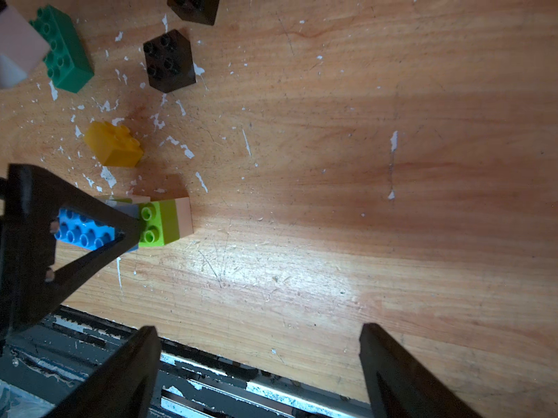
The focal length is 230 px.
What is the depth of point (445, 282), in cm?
15.3
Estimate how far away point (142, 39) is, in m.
0.211
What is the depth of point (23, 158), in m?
0.278
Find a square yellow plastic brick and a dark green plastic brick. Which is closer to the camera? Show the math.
Square yellow plastic brick: pixel (116, 148), depth ~ 19.3 cm
Dark green plastic brick: pixel (67, 63), depth ~ 21.7 cm
Comparison: 19.3 < 21.7
Closer to the camera: square yellow plastic brick
